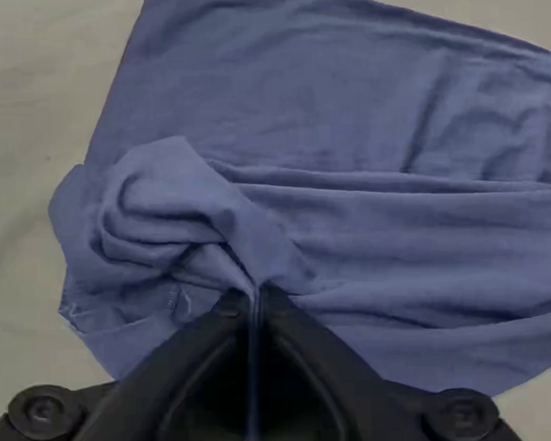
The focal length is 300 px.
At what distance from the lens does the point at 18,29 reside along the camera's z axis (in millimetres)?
185

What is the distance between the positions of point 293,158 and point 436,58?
165 millimetres

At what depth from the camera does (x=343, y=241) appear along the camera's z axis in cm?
16.8

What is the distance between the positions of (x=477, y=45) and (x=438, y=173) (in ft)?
0.537

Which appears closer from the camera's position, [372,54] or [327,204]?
[327,204]

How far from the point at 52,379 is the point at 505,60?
1.427 ft

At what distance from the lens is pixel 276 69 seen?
19.4 centimetres

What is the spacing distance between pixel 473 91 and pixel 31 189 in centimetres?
33.8

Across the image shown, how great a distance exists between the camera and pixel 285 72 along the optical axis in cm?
19.4

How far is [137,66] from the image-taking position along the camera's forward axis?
180 mm

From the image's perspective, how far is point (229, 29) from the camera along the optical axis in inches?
7.72

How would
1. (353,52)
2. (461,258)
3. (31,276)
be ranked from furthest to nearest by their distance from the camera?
(353,52) > (461,258) > (31,276)

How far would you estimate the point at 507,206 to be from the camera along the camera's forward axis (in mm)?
173

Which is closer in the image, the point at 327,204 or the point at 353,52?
the point at 327,204

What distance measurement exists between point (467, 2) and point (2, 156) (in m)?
0.505

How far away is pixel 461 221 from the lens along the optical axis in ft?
0.573

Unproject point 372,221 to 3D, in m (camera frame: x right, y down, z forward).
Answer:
(0.057, 0.002, 0.170)

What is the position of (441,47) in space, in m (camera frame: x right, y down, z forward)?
(0.155, -0.148, 0.213)

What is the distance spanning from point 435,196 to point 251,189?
0.115 meters

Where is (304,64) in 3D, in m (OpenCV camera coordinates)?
(0.023, -0.113, 0.197)

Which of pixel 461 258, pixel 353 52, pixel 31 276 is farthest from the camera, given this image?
pixel 353 52

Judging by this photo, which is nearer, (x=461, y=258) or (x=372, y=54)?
(x=461, y=258)

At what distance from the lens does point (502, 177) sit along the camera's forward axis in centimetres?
19.1
